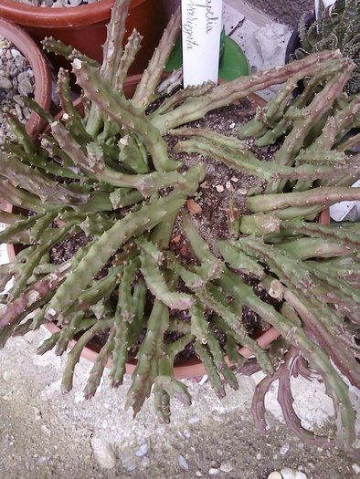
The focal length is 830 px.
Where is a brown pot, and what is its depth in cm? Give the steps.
Pixel: (185, 365)
Opposite edges: (128, 78), (177, 376)
Size in pixels = √((177 - 128)² + (376 - 78)²) = 302 px
Physical size ≈ 21.1 cm
Depth = focal length · physical size / size in pixels = 830 · 21.1 / 302 = 58.0 cm
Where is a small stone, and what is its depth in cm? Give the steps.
Pixel: (103, 453)
Opposite edges: (94, 437), (111, 468)
Size in pixels = √((111 - 94)² + (468 - 437)²) = 35 px
Physical size ≈ 2.9 cm
Depth = focal length · physical size / size in pixels = 830 · 2.9 / 35 = 68.8 cm
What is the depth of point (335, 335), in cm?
52.7
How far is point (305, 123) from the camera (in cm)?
54.8
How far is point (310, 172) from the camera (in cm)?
52.1
